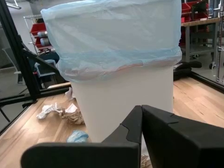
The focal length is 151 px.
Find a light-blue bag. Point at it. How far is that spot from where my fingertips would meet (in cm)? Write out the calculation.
Where the fingertips would meet: at (141, 110), depth ≈ 10.9 cm
Light-blue bag: at (112, 34), depth ≈ 21.3 cm
Ahead = object depth − fingertip depth = 21.3 − 10.9 = 10.4 cm
Right of the fingertips ≈ -3.1 cm
Down from the fingertips ≈ -9.0 cm
Straight-line distance = √(ahead² + right² + down²) = √(10.4² + (-3.1)² + (-9.0)²) = 14.1 cm
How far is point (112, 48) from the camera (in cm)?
22.2
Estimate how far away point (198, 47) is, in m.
3.468
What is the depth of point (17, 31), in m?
0.644
